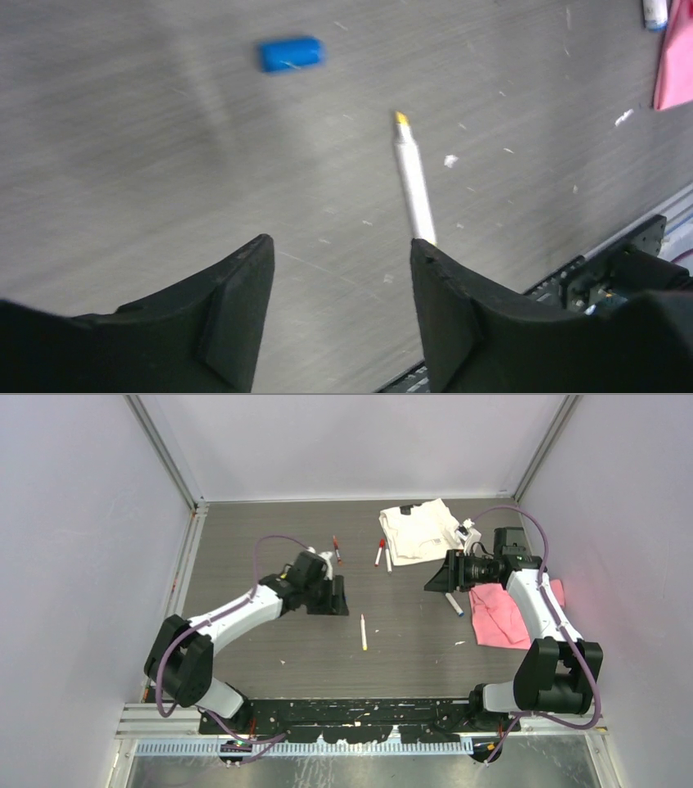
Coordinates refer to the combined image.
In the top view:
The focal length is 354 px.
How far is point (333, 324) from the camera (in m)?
0.276
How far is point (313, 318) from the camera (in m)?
0.265
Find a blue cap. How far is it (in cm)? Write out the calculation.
Position in the image: (291, 53)
Opposite edges: (258, 58), (324, 50)
Apparent size = √((324 - 258)² + (58 - 50)²) = 66 px
Real size ≈ 3.6 cm
Distance from the camera = focal length · real size / apparent size = 354 · 3.6 / 66 = 19.3 cm
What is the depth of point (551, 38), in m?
0.282
